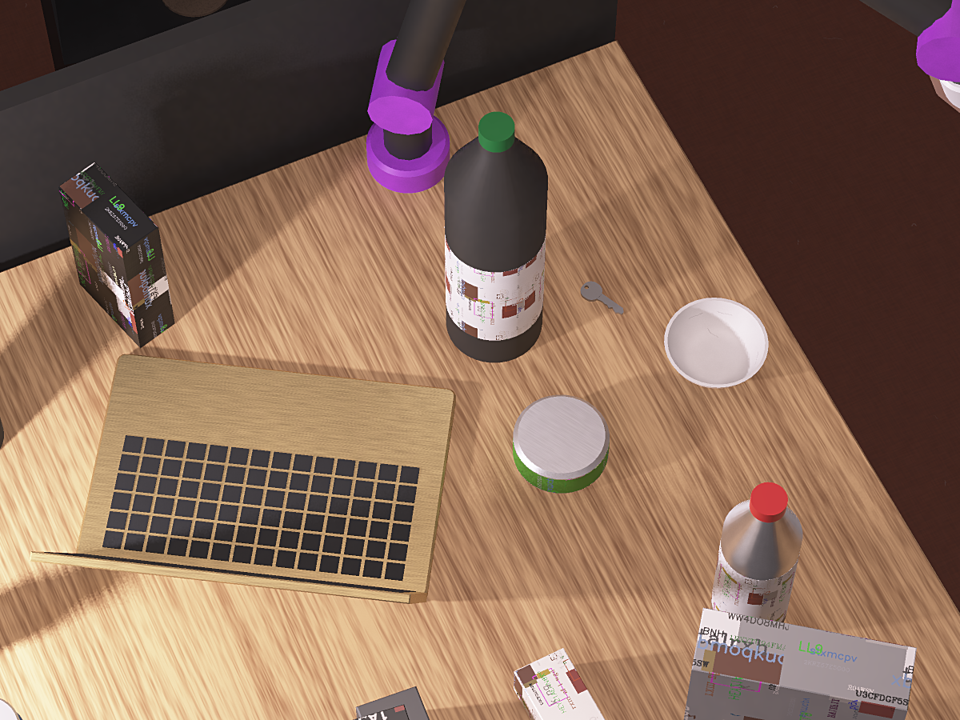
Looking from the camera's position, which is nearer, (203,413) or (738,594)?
(738,594)

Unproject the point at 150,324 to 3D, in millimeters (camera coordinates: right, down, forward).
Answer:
(-297, -32, 2638)

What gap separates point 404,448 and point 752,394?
0.318 meters

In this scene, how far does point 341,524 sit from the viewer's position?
2554 millimetres

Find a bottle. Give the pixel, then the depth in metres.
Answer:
[495, 243], 2.477 metres

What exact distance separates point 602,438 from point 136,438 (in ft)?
1.354

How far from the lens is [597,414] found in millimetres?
2585

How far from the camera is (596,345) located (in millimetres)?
2661

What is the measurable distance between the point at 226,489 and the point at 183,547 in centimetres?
6.7

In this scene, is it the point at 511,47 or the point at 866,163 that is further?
the point at 866,163

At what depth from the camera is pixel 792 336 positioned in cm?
266.6

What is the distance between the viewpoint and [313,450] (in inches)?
102.05

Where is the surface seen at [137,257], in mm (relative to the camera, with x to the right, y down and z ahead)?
(-297, -89, 2540)

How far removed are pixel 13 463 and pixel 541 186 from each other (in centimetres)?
54.0

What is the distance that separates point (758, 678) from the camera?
226.4cm

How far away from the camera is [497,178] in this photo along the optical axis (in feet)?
7.964

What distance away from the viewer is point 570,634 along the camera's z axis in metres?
2.516

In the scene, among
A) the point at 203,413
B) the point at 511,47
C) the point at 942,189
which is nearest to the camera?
the point at 203,413
